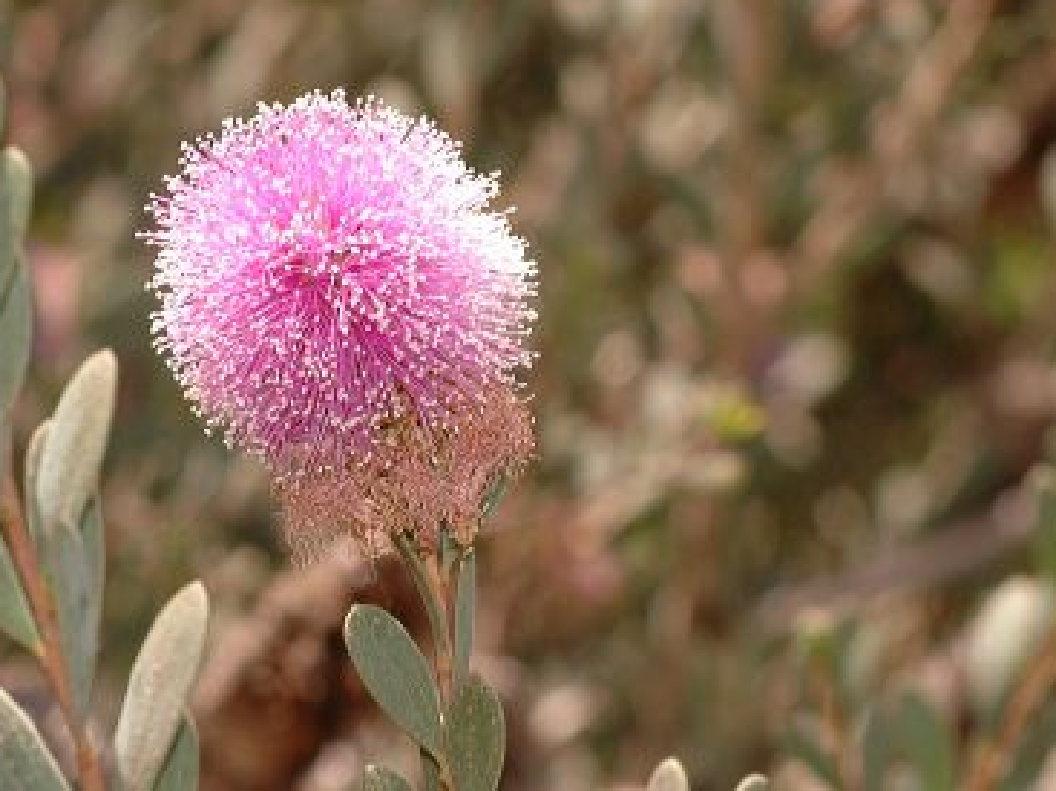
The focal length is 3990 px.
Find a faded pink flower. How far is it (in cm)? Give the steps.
Position in the image: (349, 317)
Edge pixels: (251, 116), (464, 536)
Size in the image = √((464 - 251)² + (536 - 116)²) = 471 px
Real size ≈ 3.2 cm
Depth = focal length × real size / size in the image = 3990 × 3.2 / 471 = 27.1 cm
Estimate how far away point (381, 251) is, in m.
0.273
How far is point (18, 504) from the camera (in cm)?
28.2
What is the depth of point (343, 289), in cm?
27.2
